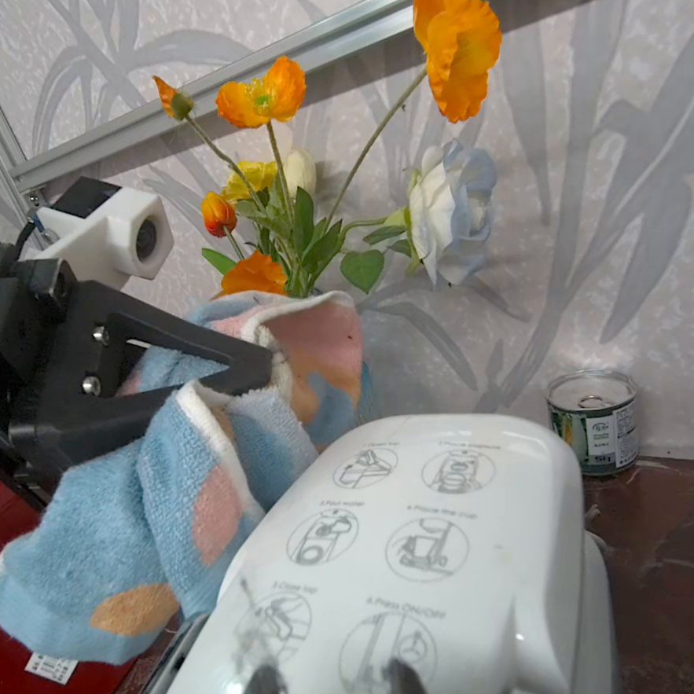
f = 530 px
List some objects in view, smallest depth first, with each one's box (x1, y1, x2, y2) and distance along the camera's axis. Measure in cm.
1. orange flower: [217, 57, 306, 128]; 33.4 cm
2. white flower: [407, 141, 497, 286]; 35.5 cm
3. tin can: [547, 370, 638, 476]; 45.5 cm
4. yellow flower: [221, 161, 277, 203]; 51.2 cm
5. white flower: [283, 148, 317, 197]; 51.3 cm
6. orange flower: [201, 192, 237, 238]; 53.1 cm

